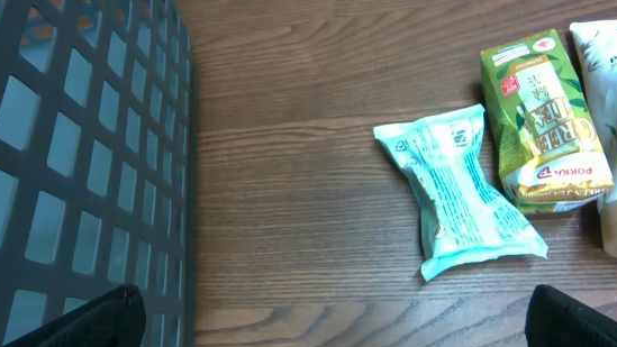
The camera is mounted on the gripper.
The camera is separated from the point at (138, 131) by 0.223 m.
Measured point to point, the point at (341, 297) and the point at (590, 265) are 0.177 m apart.
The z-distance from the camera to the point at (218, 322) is 0.280 m.
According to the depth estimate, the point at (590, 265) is 0.241 m from the camera.
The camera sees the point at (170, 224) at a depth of 0.252 m.
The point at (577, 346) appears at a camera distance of 0.066 m.
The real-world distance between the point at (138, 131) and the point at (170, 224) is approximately 0.066 m.
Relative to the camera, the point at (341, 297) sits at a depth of 0.269 m.
